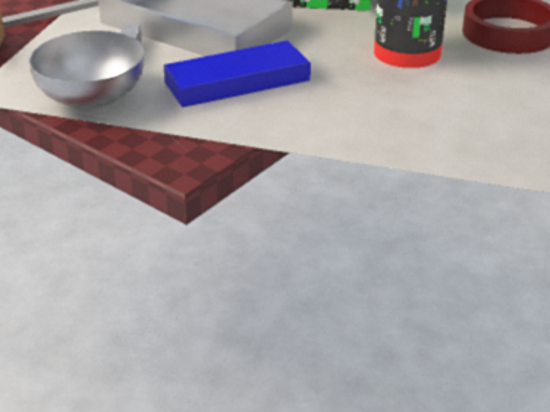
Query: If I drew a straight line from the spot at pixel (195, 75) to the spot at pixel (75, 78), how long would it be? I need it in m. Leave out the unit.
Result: 0.12
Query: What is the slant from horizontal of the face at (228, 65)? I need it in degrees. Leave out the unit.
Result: 0
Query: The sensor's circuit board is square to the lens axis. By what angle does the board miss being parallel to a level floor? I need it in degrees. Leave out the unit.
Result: 54
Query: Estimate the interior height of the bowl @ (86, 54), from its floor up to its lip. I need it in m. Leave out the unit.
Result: 0.04
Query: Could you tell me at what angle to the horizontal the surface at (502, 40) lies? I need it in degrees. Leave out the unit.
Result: 90
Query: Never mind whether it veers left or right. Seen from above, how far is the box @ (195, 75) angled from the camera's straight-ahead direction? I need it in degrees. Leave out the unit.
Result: 66
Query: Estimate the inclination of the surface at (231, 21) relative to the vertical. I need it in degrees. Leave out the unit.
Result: 90
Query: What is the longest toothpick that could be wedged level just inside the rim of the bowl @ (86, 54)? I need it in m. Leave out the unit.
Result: 0.10
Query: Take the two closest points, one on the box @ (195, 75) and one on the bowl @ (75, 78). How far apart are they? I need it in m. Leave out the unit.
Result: 0.02
